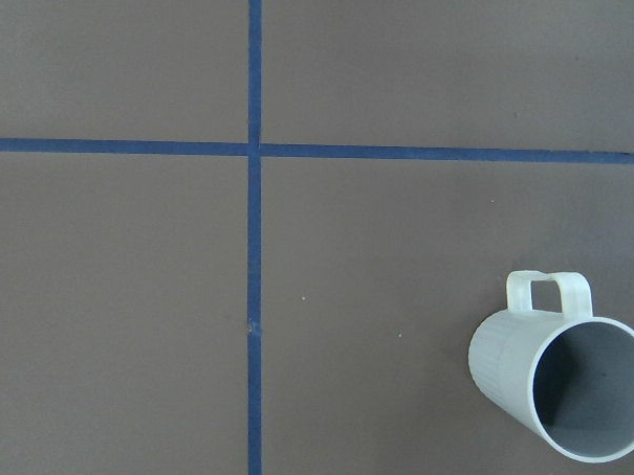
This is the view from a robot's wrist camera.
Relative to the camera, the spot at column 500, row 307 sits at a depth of 37.6 cm.
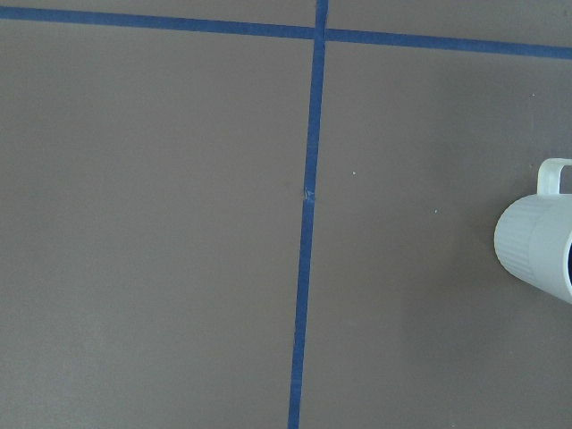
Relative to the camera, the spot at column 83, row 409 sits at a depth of 36.5 cm.
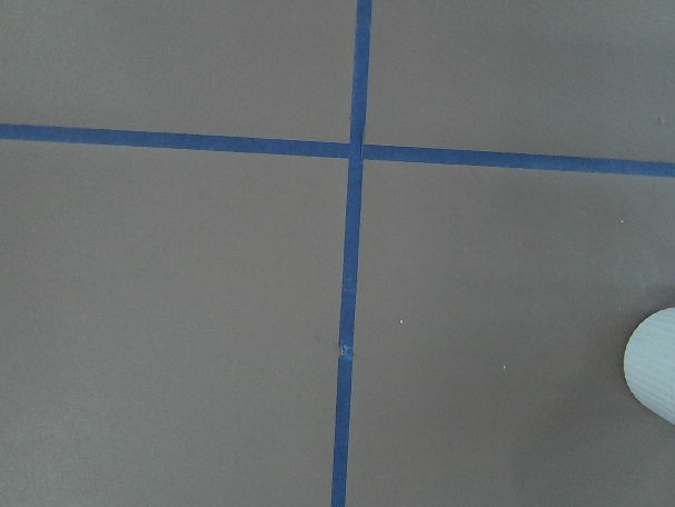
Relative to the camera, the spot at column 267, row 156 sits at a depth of 34.0 cm.
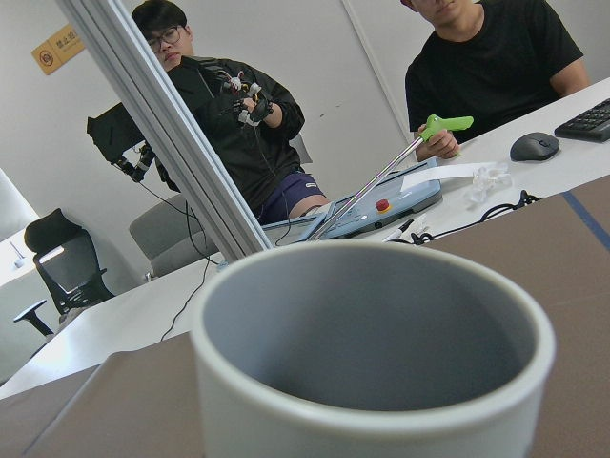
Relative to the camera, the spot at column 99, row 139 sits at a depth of 128.8 cm.
